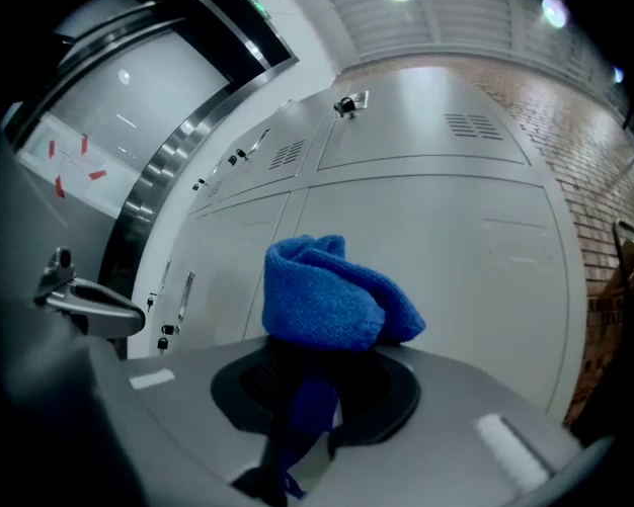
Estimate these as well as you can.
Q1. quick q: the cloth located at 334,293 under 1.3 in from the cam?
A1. No

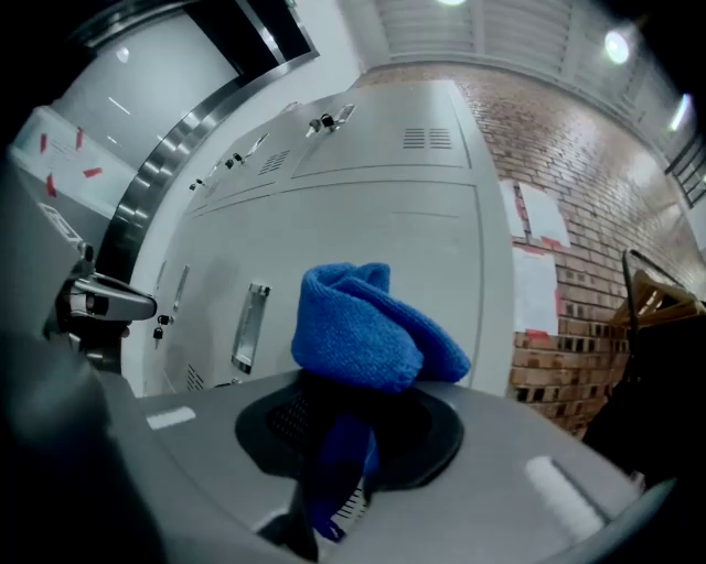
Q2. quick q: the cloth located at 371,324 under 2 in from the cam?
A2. No

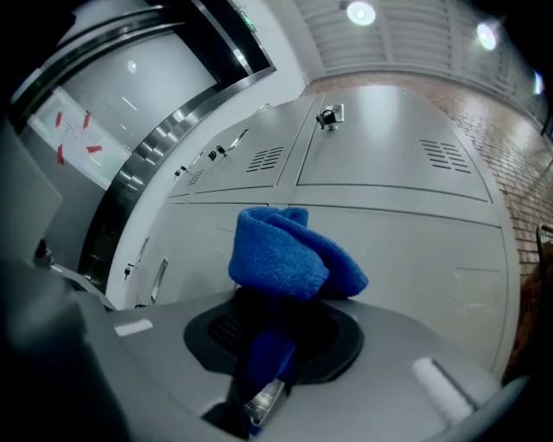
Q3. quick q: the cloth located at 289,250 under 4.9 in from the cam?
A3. Yes

